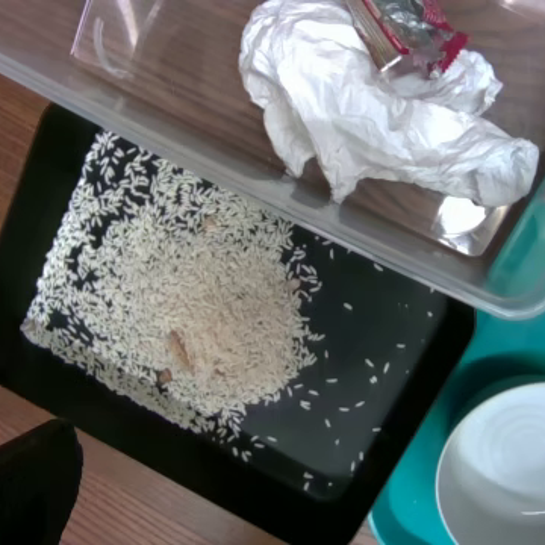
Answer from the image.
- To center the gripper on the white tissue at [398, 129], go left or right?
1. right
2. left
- 1
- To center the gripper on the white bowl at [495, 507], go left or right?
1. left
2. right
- 2
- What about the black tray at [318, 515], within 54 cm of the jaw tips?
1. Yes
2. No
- 1
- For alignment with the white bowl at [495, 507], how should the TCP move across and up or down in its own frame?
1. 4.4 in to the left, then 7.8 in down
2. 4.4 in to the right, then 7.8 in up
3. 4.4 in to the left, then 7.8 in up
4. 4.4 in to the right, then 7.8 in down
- 4
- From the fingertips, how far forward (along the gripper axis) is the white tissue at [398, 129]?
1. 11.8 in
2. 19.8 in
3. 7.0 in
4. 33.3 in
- 3
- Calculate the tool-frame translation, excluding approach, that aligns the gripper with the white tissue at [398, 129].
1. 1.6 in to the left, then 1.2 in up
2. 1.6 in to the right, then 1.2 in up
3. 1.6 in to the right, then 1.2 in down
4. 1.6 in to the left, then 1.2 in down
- 2
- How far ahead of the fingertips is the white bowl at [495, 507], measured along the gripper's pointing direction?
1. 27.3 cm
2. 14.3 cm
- 2
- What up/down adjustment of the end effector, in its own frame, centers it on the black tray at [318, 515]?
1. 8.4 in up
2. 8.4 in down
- 2
